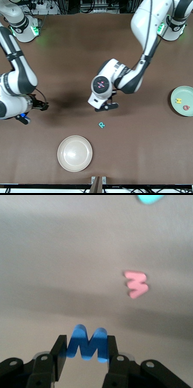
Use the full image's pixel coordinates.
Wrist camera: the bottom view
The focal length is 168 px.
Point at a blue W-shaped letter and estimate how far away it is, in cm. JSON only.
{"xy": [86, 341], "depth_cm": 14.3}
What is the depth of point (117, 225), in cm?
19.6
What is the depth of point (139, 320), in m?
0.236
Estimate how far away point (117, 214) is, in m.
0.192
